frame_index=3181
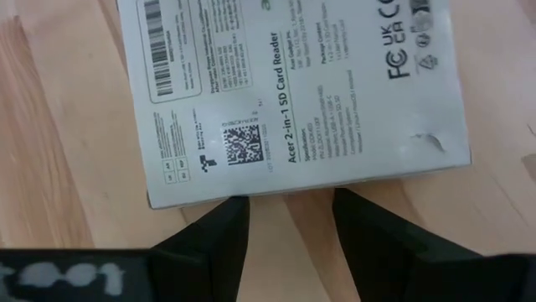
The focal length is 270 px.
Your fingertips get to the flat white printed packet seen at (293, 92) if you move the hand 0.3 cm left, 4.4 cm up and 0.6 cm back.
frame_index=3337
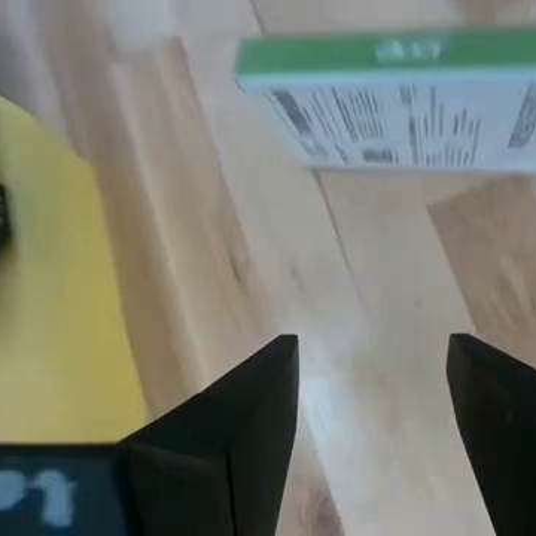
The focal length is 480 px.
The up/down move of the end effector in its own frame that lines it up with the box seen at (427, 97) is 5.5 cm up.
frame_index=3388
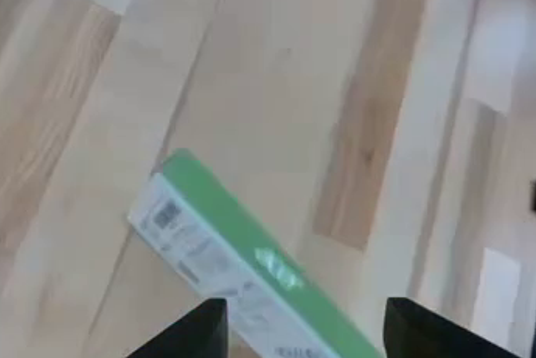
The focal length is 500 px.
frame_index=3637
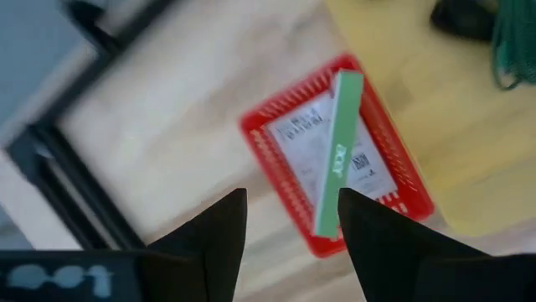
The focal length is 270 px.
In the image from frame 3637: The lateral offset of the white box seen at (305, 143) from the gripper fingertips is 2.6 cm right.
